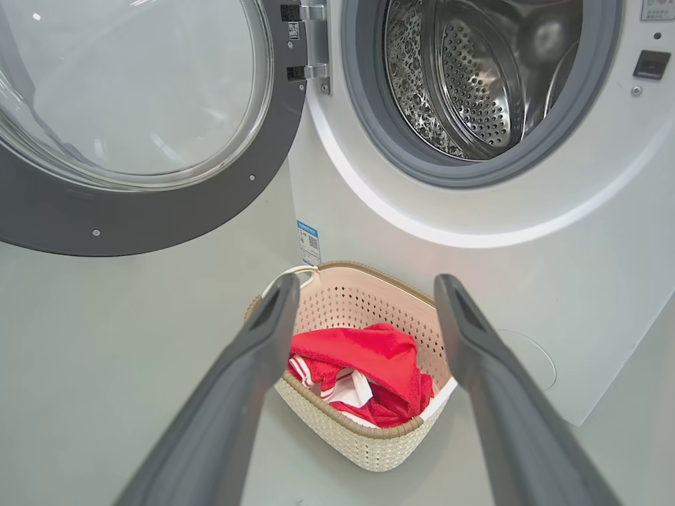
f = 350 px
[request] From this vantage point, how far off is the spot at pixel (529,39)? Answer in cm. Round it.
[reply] Its depth is about 58 centimeters.
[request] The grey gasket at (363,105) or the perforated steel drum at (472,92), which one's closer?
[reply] Closer: the grey gasket
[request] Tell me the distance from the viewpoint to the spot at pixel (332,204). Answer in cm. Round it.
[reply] About 58 centimeters.
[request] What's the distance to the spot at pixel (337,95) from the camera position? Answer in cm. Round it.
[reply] The depth is 49 centimeters.
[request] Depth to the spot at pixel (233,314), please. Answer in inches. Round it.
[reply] About 26 inches from the camera.
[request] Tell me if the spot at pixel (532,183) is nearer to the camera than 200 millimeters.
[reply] No.
